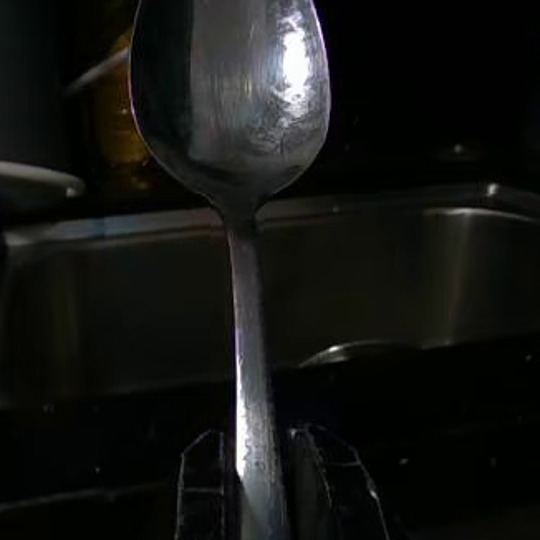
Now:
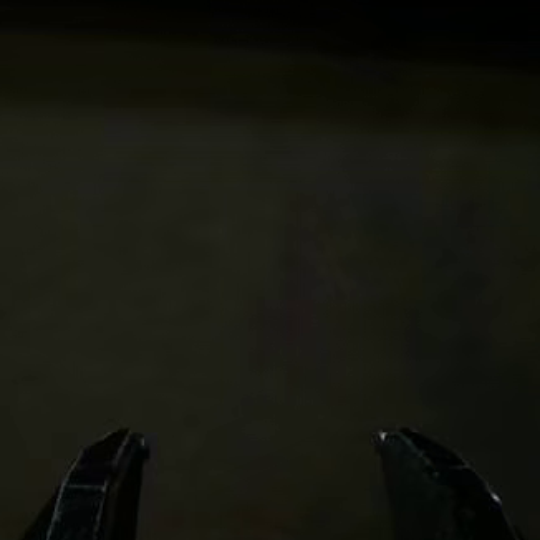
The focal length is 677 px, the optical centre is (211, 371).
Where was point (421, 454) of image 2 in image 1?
on the gripper
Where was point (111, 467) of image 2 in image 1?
on the gripper
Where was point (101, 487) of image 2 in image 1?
on the gripper
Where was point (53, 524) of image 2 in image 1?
on the gripper
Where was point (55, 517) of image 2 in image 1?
on the gripper
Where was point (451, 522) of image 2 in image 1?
on the gripper
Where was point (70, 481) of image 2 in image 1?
on the gripper
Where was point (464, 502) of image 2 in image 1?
on the gripper
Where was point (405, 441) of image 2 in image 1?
on the gripper
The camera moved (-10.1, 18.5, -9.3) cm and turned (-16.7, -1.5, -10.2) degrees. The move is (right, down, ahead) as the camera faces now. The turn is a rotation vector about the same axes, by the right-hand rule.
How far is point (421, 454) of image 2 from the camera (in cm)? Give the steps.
Match in image 1: it moves with the camera, so can't triangulate
Estimated depth ≈ 9.9 cm
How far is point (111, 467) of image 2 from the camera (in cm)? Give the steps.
Match in image 1: it moves with the camera, so can't triangulate
Estimated depth ≈ 9.0 cm
